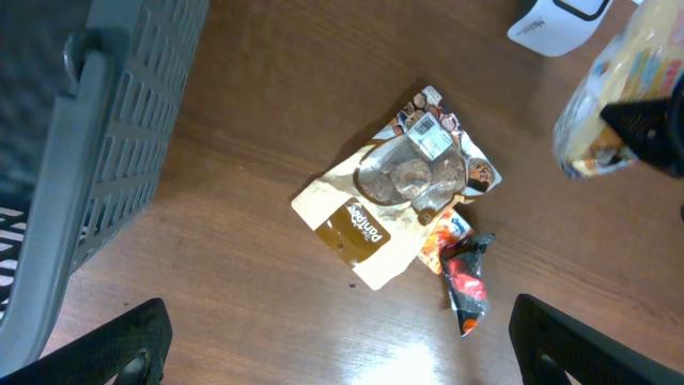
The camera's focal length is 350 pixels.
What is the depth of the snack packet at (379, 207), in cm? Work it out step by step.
Physical size ≈ 22.2 cm
Edges: (332, 248), (466, 134)
Apparent size = √((466 - 332)² + (248 - 134)²) = 176 px
Distance = focal length × physical size / apparent size = 350 × 22.2 / 176 = 44.1 cm
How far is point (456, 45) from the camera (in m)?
0.455
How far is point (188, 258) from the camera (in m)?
0.408
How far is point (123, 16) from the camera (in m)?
0.151
